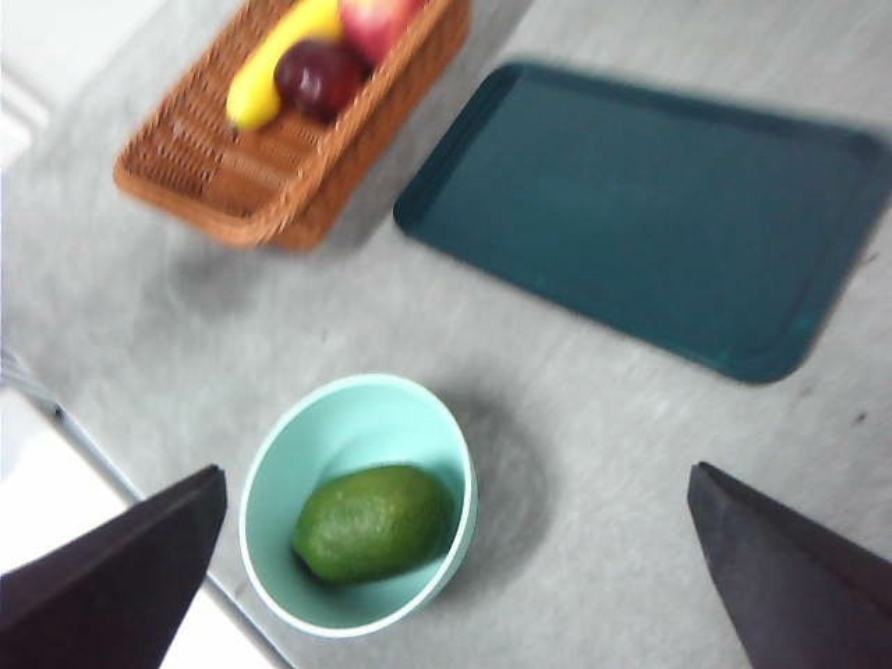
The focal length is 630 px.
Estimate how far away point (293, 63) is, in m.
0.446
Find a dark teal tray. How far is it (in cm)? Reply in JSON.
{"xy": [701, 226], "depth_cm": 34.9}
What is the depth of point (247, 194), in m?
0.489
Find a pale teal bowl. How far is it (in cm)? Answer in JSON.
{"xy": [367, 421], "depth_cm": 34.7}
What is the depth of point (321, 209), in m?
0.433
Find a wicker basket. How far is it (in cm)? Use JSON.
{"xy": [212, 187], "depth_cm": 50.8}
